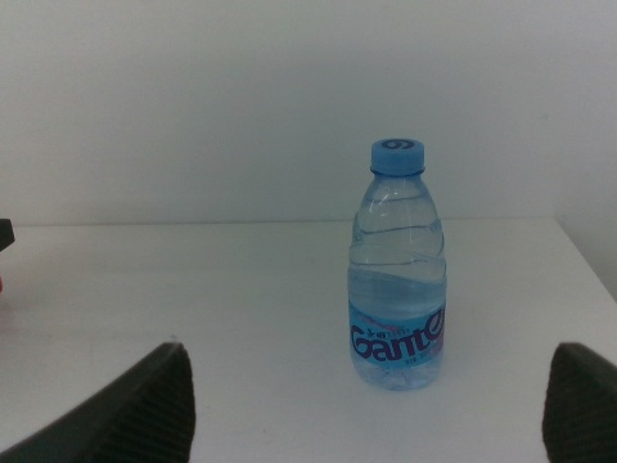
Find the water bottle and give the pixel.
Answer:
[397, 263]

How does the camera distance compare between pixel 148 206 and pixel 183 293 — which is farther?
pixel 148 206

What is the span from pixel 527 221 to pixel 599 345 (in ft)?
0.785

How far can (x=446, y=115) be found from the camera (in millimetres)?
601

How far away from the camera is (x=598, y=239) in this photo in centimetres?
64.9

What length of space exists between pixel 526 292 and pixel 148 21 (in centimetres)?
44.0

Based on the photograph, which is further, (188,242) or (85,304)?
(188,242)

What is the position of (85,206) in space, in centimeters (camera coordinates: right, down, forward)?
(-25.2, -2.8, 67.0)

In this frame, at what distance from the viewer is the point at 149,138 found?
0.630 meters

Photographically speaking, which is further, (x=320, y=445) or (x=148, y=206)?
(x=148, y=206)

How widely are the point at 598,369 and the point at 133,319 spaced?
17.19 inches

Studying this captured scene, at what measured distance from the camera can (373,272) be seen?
0.357 meters

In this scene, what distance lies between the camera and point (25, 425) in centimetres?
37.6

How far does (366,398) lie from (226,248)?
270mm

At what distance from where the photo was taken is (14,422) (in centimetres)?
37.9

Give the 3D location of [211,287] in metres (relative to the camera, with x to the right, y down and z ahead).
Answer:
(-0.088, 0.051, 0.531)

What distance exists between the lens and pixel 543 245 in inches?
23.16

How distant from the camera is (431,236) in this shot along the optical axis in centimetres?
35.7
